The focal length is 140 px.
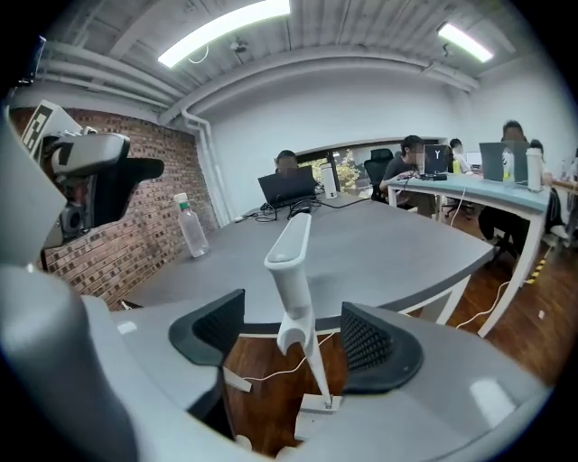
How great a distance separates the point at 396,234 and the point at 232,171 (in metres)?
2.385

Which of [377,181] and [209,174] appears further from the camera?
[209,174]

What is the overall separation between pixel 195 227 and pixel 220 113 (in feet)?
8.353

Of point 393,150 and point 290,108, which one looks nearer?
point 290,108

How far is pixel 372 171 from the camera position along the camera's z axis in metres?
1.596

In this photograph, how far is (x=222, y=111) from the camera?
1743 mm

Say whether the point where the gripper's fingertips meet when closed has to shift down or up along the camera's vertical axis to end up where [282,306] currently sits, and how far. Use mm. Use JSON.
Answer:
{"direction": "down", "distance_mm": 42}

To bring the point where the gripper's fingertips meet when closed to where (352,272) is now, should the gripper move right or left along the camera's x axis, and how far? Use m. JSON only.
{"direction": "right", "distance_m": 0.088}

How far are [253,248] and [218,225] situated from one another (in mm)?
2368

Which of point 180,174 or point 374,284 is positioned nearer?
point 374,284

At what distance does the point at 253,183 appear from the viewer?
2137mm

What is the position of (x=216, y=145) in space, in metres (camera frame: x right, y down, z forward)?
(-1.287, -1.370, 1.932)

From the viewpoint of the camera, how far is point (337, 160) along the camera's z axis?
2104 millimetres

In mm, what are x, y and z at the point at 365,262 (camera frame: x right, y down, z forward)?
(106, 52, 182)

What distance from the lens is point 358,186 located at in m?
2.228

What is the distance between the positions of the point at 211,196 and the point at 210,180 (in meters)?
0.276

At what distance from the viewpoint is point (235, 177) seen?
2.100 meters

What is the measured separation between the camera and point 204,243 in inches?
15.49

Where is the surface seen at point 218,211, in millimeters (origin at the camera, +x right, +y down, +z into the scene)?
(-1359, -275, 2305)

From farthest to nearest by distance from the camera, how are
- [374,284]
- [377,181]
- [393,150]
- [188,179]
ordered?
[393,150]
[188,179]
[377,181]
[374,284]

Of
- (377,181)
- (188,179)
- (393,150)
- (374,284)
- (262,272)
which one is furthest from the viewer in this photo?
(393,150)

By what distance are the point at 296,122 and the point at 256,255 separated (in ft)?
7.476

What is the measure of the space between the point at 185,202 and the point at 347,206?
0.560m

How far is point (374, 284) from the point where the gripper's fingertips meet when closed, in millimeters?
109

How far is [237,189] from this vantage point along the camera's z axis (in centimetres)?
215.8

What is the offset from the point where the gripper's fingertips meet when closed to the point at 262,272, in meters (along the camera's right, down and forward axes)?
(-0.046, 0.028, 0.122)

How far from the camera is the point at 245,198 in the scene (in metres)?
2.209
